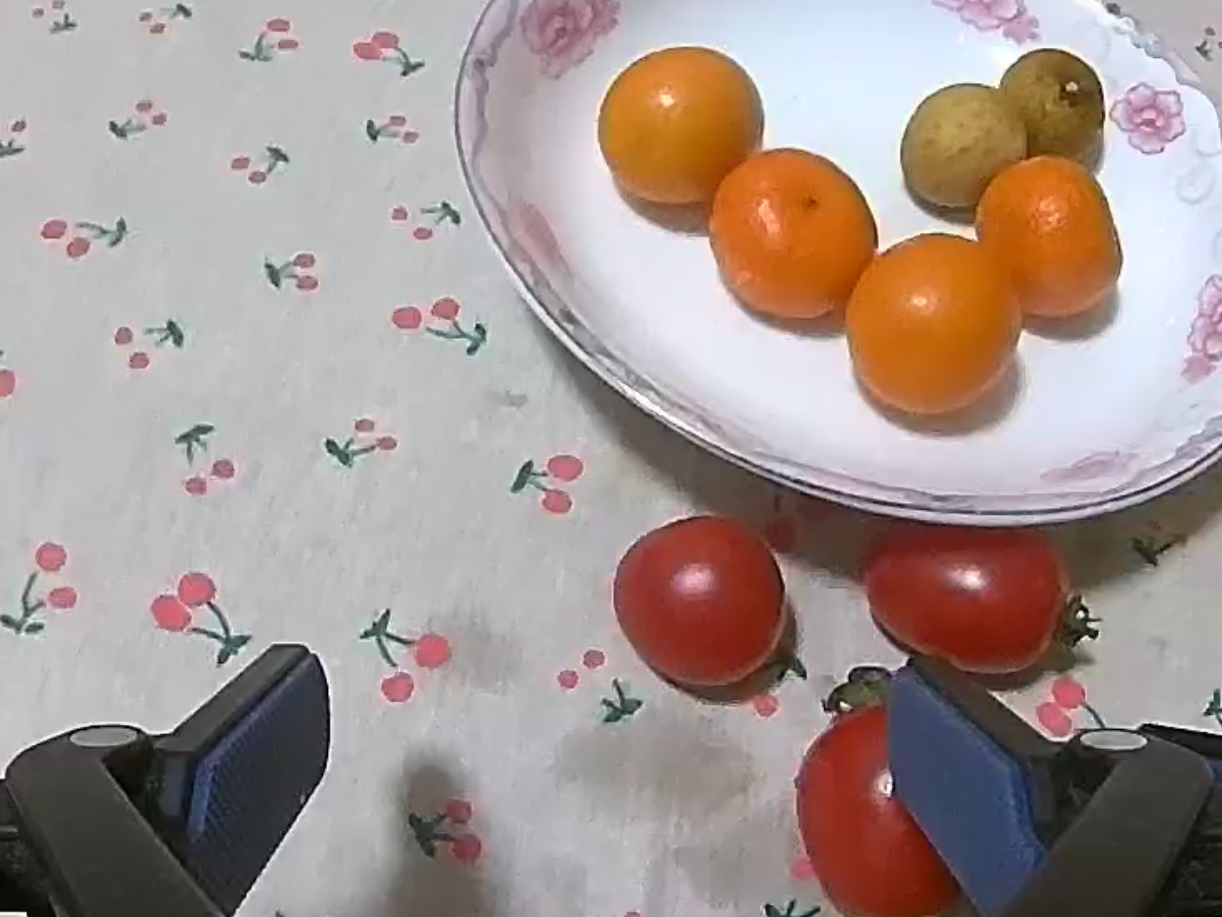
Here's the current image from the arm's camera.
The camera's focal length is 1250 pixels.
### Against the white floral plate near 847,9, is the red tomato near 699,596 nearer to or farther from the camera? Reply closer or farther.
closer

### To be centred horizontally in the shot, must the cherry-print cloth near 97,340 move to the right or to the left?
right

### Considering only width, is the red tomato near 699,596 too wide to pass between fingers opened to 4.3 centimeters?
no

### To bring the white floral plate near 847,9 over to the red tomato near 699,596, does the robot need to move it down or up in the image?
down

### From the camera's view, compared with the white floral plate near 847,9, is the cherry-print cloth near 97,340 right or left?
left

### To get the red tomato near 699,596 onto the cherry-print cloth near 97,340, is the required image direction down or up?
up

### Against the cherry-print cloth near 97,340, is the red tomato near 699,596 positioned right or left in this shot?
right

